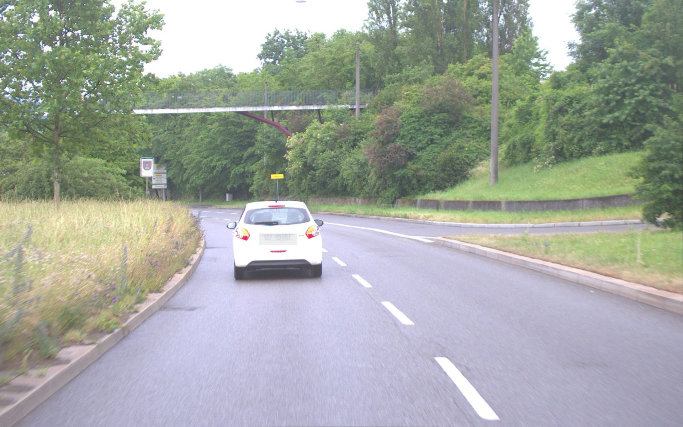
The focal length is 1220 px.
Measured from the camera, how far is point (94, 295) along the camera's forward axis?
545 inches

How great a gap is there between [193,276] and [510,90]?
52187mm

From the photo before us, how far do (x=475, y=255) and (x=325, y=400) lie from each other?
18.5m

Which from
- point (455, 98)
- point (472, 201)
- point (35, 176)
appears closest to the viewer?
point (472, 201)

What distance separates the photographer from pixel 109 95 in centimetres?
3954

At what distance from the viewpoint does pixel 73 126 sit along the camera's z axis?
3977 centimetres

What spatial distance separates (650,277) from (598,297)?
1.16m

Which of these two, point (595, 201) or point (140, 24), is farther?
point (595, 201)

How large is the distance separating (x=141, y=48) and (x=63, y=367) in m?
30.5

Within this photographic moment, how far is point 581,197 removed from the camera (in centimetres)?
4513

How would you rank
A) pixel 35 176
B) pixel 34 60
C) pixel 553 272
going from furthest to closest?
pixel 35 176, pixel 34 60, pixel 553 272

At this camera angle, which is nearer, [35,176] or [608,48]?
[608,48]

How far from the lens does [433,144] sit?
2647 inches

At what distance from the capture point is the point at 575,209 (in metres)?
44.7

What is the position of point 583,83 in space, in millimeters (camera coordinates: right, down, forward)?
(11197, -5699, 55759)

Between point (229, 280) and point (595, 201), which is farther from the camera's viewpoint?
point (595, 201)

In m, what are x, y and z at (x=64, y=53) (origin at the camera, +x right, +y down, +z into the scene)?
(-8.34, -4.71, 37.07)

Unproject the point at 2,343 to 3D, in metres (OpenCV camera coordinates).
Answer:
(-2.59, 1.03, 9.38)

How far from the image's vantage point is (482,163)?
213 feet

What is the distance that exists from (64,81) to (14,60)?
1.62 m

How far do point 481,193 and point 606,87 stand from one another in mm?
7598

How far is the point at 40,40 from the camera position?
3704cm

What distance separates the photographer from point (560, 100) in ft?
179
